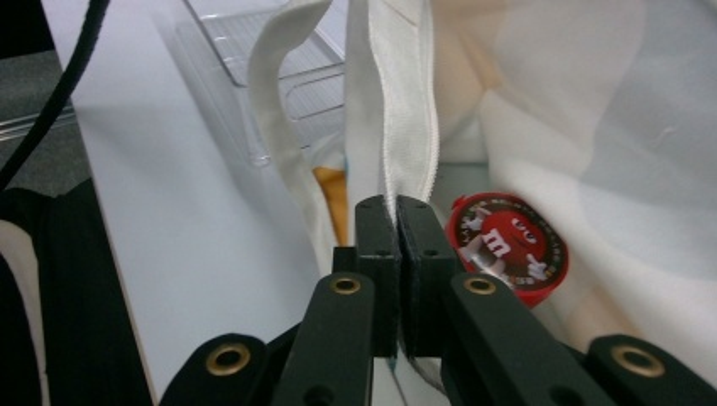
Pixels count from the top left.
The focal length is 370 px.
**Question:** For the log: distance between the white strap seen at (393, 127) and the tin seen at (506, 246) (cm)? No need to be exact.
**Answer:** 11

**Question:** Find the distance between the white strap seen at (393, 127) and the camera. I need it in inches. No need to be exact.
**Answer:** 5

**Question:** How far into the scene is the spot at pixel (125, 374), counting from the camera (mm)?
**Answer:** 270

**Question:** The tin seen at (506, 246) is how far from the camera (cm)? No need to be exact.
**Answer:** 19

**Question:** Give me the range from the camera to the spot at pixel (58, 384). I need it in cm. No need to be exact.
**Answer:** 26

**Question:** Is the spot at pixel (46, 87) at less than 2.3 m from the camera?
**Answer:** Yep

